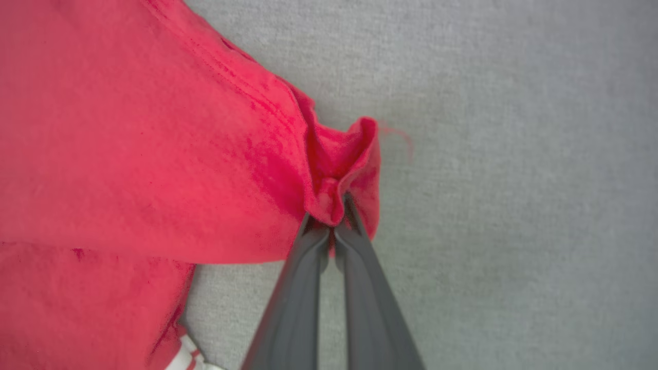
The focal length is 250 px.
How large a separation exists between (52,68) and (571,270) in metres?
0.342

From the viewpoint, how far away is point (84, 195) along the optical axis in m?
0.139

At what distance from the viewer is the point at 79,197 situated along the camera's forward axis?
0.139m

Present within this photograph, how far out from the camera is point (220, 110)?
0.142m

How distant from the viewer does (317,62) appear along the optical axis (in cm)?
14.7

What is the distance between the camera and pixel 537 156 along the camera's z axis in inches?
5.82

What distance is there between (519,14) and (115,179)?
0.268m

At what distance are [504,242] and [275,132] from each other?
0.491 ft

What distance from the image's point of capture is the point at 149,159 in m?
0.142

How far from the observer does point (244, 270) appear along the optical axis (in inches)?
5.65

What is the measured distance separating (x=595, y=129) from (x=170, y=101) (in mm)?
262

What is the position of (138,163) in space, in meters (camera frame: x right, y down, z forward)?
(-0.109, -0.011, 0.142)

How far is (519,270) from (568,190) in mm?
59

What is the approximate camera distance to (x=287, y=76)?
0.477 ft

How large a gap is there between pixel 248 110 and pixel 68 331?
17.4 cm

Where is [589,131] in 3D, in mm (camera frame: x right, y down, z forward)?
(167, -33, 150)

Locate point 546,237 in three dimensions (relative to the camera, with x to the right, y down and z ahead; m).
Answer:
(0.134, 0.033, 0.147)

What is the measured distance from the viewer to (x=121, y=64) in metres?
0.141
